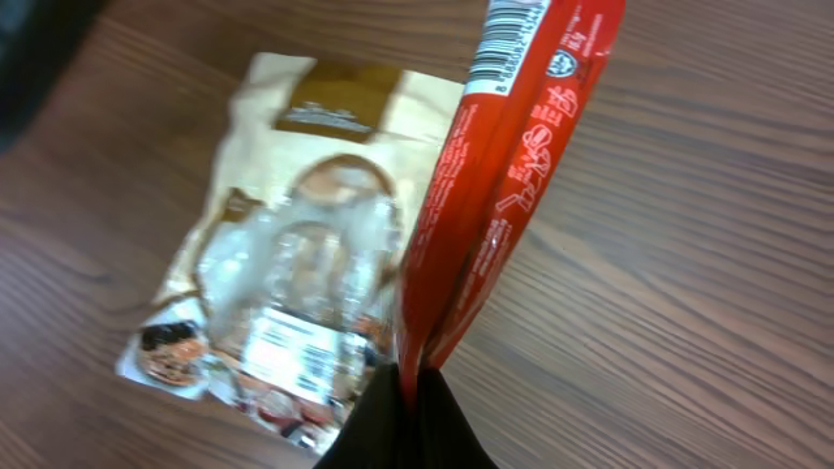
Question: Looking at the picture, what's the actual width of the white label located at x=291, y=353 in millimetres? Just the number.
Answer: 48

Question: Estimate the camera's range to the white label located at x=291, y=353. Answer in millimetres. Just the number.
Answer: 223

